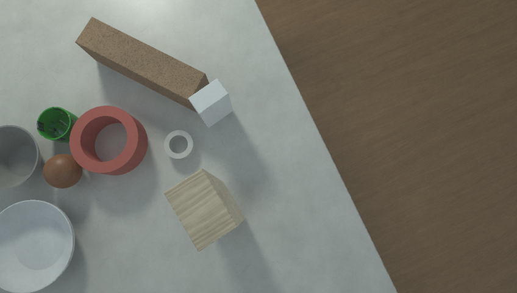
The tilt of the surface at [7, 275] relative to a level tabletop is 45 degrees.
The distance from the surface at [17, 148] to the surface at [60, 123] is 8 cm.
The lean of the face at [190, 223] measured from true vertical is 90 degrees.
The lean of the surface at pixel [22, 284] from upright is 41 degrees.
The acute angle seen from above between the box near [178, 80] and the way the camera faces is 63 degrees.
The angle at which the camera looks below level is 80 degrees.
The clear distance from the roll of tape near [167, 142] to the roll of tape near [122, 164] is 3 cm.
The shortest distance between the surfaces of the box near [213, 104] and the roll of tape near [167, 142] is 3 cm.
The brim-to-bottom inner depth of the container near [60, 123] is 4 cm.
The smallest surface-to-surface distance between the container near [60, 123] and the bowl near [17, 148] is 1 cm.
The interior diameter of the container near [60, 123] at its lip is 5 cm.
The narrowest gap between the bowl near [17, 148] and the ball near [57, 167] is 1 cm.
